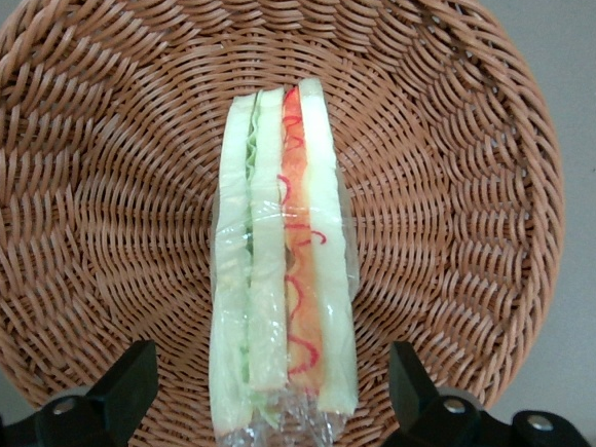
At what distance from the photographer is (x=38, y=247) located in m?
0.217

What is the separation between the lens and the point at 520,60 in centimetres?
17.0

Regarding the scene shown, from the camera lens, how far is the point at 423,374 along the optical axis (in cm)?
12.1

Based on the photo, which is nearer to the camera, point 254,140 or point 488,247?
point 254,140

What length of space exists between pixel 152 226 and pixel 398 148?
14.7 centimetres

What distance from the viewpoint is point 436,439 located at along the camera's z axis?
0.295 ft

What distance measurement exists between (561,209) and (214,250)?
158mm

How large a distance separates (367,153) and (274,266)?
4.26 inches

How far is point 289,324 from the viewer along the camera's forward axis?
131mm

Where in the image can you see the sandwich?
(284,277)

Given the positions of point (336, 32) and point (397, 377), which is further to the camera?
point (336, 32)

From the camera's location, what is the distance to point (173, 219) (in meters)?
0.231

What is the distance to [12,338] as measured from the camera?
20.5 centimetres

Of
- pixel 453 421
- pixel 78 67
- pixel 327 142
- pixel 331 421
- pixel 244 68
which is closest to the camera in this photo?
pixel 453 421

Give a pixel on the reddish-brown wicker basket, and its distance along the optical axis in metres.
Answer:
(99, 164), 0.226 metres

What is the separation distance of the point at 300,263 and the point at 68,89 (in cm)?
15.3

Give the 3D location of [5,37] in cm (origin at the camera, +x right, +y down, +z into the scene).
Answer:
(-12.7, -8.1, 17.5)

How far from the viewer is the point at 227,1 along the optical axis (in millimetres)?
195

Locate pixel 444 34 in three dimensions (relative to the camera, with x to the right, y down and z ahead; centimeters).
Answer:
(6.5, -8.4, 17.3)
